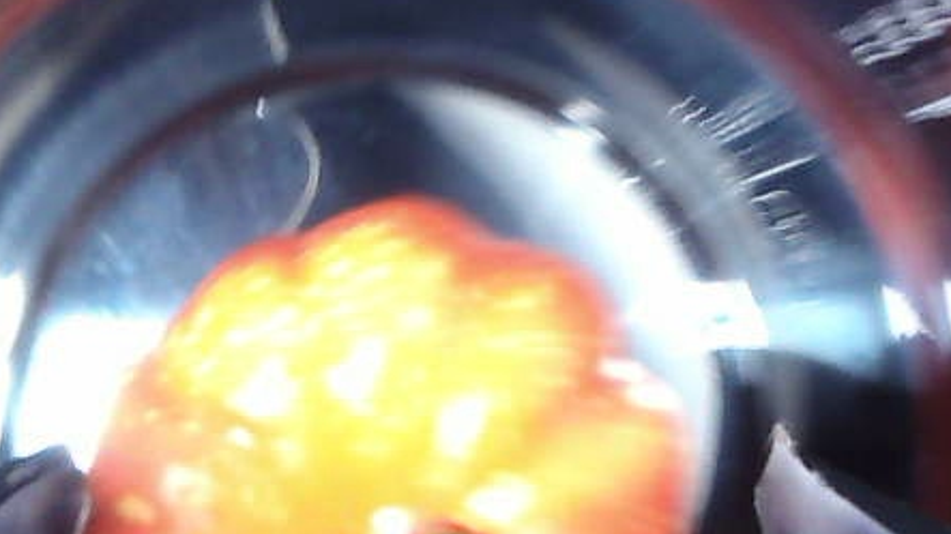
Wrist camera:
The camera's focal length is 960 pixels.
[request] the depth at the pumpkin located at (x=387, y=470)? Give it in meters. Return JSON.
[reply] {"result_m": 0.107}
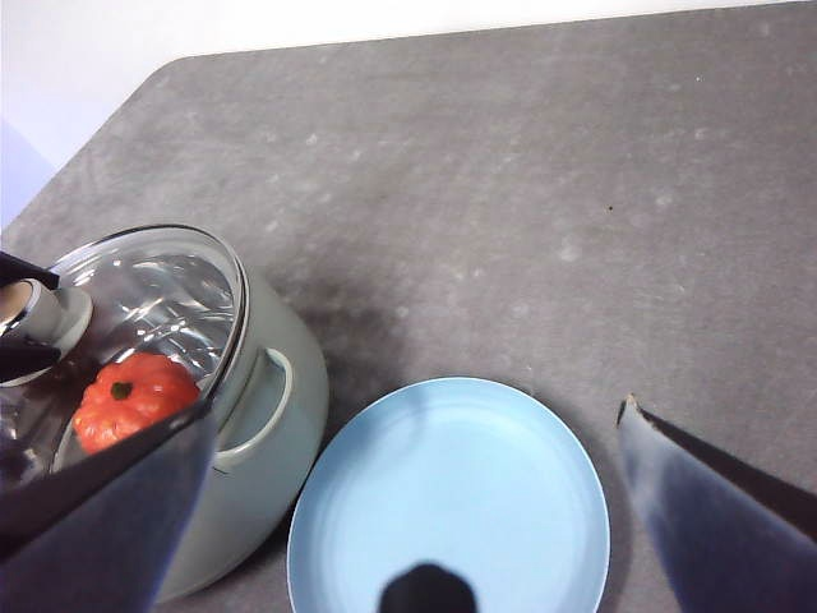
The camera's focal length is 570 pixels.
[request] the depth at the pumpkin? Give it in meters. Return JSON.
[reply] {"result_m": 0.378}
